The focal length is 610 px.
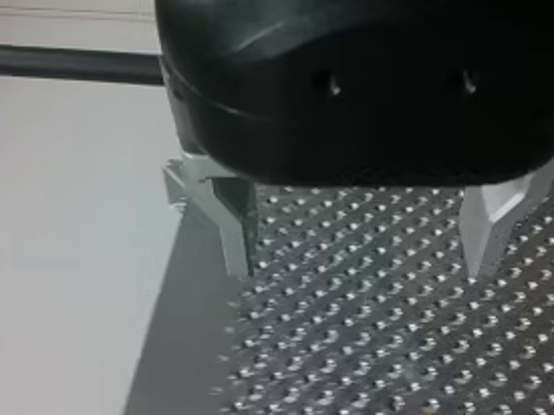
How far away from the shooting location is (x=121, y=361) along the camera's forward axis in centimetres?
103.0

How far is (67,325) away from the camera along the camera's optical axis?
1.096 metres

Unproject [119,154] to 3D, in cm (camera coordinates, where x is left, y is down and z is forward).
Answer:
(34.7, -11.7, 139.1)

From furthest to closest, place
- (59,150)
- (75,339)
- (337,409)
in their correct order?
(59,150), (75,339), (337,409)

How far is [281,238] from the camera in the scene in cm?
42.8

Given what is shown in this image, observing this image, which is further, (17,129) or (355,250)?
(17,129)

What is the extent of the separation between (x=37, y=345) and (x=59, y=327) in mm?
45

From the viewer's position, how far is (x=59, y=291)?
1.149 metres

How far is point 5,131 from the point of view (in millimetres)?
1479

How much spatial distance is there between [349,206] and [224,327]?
13.1cm

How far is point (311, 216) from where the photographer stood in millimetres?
442

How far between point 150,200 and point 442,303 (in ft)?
3.185

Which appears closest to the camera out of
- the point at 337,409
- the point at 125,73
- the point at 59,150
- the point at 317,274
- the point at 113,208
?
the point at 337,409

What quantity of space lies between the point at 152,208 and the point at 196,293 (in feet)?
2.937

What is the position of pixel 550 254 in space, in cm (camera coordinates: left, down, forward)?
(-18.9, 3.2, 41.1)

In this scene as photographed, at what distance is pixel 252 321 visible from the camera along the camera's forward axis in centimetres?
38.4

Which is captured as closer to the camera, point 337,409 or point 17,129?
point 337,409

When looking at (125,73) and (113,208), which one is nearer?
(125,73)

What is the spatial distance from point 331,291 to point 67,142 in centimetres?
117.9

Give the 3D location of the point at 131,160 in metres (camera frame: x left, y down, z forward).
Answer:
(0.316, -0.103, 1.370)

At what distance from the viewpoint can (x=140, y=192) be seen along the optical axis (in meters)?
1.308

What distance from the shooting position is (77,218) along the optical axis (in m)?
1.270

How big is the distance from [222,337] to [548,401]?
7.71 inches
